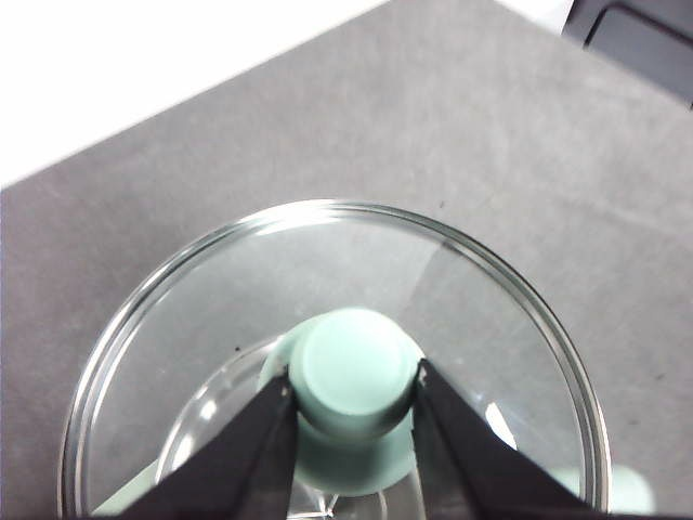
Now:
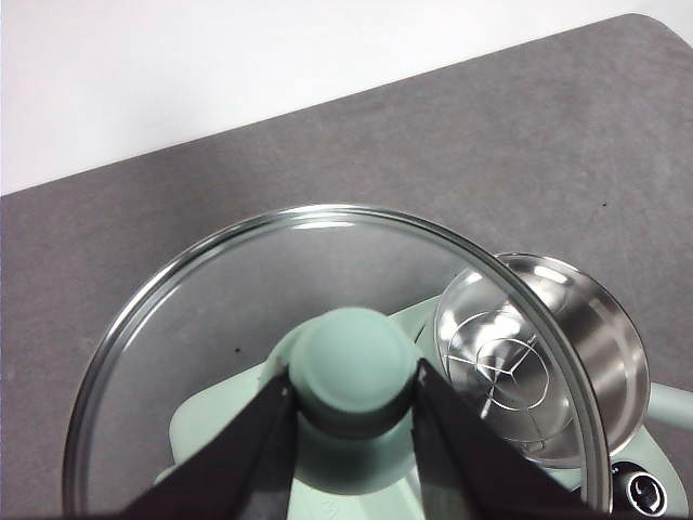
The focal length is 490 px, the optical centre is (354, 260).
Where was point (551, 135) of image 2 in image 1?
[366, 136]
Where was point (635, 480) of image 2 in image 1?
out of view
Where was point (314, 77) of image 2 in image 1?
[25, 132]
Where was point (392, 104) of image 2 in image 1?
[158, 141]
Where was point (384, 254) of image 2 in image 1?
[139, 365]
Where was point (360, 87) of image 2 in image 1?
[109, 129]
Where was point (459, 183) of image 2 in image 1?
hidden
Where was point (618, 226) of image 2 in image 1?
[463, 227]
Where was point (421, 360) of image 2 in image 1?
on the gripper
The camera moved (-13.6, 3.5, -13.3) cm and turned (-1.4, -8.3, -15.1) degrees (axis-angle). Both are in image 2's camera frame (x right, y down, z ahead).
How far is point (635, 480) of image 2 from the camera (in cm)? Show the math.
In image 1: out of view, so can't triangulate
Estimated depth ≈ 37.8 cm
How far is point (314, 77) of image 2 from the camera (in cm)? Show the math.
In image 1: (25, 132)
Lens distortion: small
Corrected for the turn = (25, 132) rotated by (1.4, 8.3, 15.1) degrees = (158, 62)
Disparity in x = 158 − 314 = -156 px
Pixels from centre = 158 − 354 = -196 px
Depth = (focal length × move right − pixels from centre × move ahead) / disparity = (490 × (-13.6) − (-196) × (-13.3)) / (-156) = (-6664 − 2606.8) / (-156) = -9270.8 / (-156) = 59.4 cm
